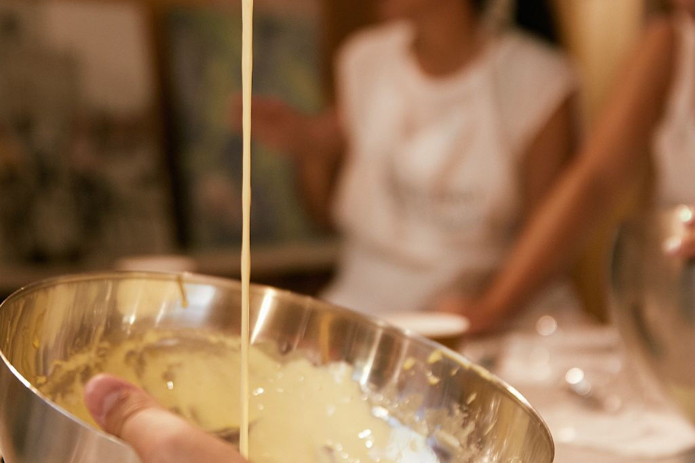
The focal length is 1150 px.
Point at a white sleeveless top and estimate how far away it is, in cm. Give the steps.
Position in the image: (434, 163)
Edges: (369, 311), (507, 33)
Span in pixels = sqrt((507 - 369)^2 + (311 - 33)^2) = 310 px
Physical span: about 50.0 cm
Depth = focal length * physical span / span in pixels = 1150 * 50.0 / 310 = 185.5 cm
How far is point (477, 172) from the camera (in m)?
1.828
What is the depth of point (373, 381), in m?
1.003
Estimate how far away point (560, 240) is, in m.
1.648
